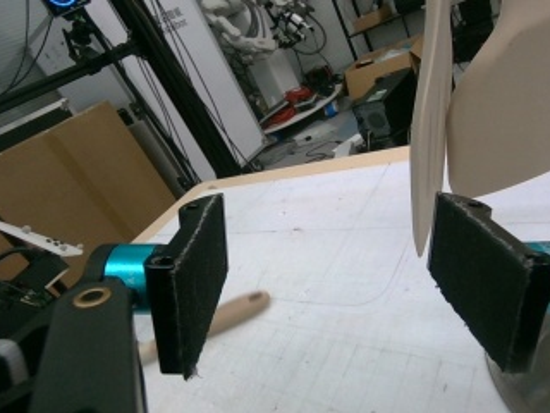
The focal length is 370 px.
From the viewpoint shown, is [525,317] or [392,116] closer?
[525,317]

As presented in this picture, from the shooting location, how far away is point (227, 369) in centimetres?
30.5

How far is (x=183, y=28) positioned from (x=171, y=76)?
3.353 ft

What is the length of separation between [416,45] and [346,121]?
2.119 feet

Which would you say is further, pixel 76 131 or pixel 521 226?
pixel 76 131

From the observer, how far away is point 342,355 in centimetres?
26.2

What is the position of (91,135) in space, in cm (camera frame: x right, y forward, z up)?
(-95.5, 198.4, 37.3)

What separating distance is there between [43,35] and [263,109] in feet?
5.204

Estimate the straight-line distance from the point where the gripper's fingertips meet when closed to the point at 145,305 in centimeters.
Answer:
5.5

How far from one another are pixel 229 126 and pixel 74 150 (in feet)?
3.150

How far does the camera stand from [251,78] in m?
3.132

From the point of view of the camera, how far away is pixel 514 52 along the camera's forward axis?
0.159 m

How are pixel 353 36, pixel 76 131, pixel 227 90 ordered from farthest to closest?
1. pixel 353 36
2. pixel 227 90
3. pixel 76 131

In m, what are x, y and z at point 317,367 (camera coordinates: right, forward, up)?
(0.030, 0.265, -0.115)

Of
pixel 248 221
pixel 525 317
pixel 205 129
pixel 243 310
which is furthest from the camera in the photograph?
pixel 205 129

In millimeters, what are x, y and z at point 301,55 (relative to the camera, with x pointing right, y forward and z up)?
(242, 3341, 1351)

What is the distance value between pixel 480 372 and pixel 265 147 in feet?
9.023

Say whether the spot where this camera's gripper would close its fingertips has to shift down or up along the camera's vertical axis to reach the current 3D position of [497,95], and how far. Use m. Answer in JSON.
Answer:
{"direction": "up", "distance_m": 0.061}

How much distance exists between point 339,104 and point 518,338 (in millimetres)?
3033

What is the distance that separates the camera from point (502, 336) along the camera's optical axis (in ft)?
0.234

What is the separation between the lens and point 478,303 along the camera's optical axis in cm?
7.9

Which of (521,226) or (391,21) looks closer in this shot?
(521,226)

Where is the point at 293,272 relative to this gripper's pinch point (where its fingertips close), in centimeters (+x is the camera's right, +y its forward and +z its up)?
(0.5, 25.9, -5.7)

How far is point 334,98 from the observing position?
2914 mm

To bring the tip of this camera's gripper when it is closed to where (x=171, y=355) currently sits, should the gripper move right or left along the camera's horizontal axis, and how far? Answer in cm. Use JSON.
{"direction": "left", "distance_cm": 3.4}

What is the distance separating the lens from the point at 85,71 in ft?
4.218

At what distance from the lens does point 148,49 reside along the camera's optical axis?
1415mm
